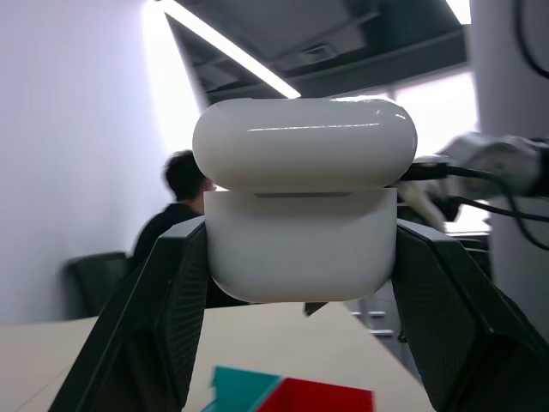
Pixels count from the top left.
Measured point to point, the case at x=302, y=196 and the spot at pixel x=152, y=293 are four centimetres apart.
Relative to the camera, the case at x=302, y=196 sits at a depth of eight centimetres.
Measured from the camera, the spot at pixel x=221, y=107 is eight centimetres away.
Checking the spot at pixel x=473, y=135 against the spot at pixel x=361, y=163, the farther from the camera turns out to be the spot at pixel x=473, y=135.
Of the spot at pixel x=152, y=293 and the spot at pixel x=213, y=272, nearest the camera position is the spot at pixel x=152, y=293.
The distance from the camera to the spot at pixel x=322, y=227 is eight centimetres.
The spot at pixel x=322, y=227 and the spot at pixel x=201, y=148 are three centimetres apart.
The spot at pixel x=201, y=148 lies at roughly eight centimetres from the camera.
